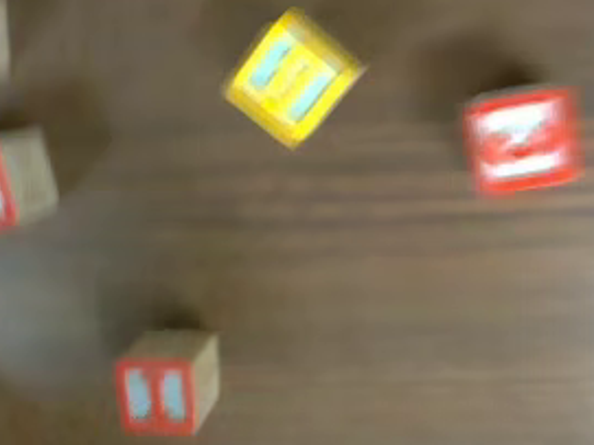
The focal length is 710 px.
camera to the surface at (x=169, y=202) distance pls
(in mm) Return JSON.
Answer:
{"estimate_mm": 288}
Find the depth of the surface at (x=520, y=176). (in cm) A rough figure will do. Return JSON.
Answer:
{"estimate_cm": 23}
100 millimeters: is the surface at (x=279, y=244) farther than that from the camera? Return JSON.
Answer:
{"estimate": true}
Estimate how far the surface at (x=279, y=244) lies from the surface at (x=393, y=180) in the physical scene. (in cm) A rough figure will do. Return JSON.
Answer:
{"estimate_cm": 5}
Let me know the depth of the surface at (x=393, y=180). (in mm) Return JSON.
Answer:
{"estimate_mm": 267}
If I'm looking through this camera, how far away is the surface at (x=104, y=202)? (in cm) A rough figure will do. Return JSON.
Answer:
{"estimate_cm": 29}
